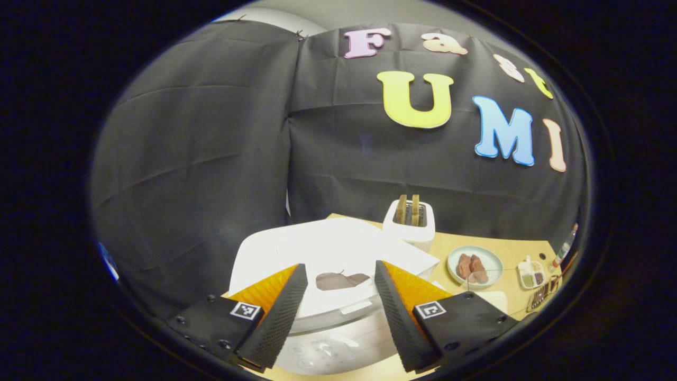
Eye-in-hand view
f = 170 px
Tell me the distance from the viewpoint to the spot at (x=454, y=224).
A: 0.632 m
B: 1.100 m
A: 0.632 m
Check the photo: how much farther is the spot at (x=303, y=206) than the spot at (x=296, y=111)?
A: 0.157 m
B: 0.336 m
A: 0.157 m
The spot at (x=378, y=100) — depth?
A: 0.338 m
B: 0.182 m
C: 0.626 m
C: 0.626 m
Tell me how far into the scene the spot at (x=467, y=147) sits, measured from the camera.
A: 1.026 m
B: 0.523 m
B: 0.523 m
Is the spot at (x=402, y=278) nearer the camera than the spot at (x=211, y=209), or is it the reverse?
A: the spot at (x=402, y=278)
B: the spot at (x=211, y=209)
A: the spot at (x=402, y=278)
